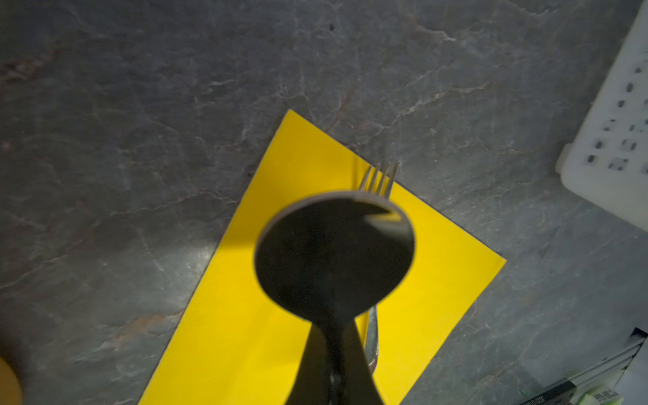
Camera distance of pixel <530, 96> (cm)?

14.2

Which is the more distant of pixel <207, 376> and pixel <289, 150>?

pixel <207, 376>

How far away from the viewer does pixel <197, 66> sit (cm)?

8.6

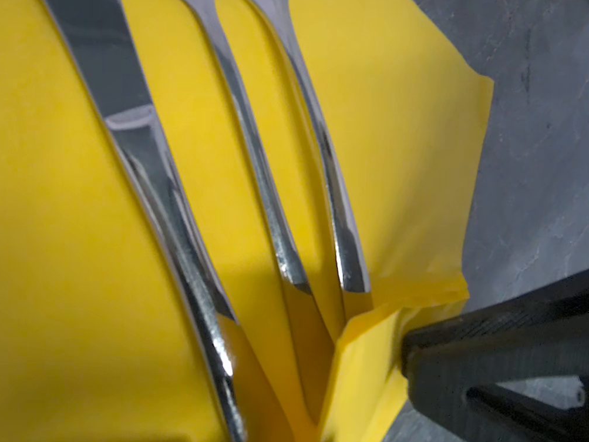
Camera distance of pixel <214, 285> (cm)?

9.4

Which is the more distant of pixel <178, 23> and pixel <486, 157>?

pixel <486, 157>

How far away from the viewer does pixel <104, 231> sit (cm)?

8.0

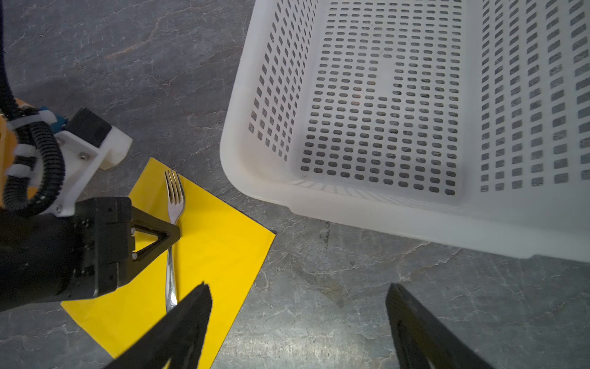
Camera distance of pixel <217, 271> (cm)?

23.8

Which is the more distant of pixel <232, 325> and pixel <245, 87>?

pixel <232, 325>

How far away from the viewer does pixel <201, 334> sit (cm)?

9.3

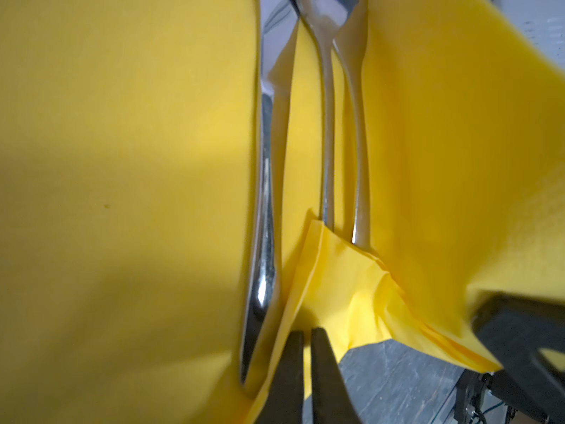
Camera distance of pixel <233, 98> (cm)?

7.1

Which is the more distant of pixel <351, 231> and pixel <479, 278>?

pixel <351, 231>

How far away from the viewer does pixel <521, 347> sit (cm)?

6.1

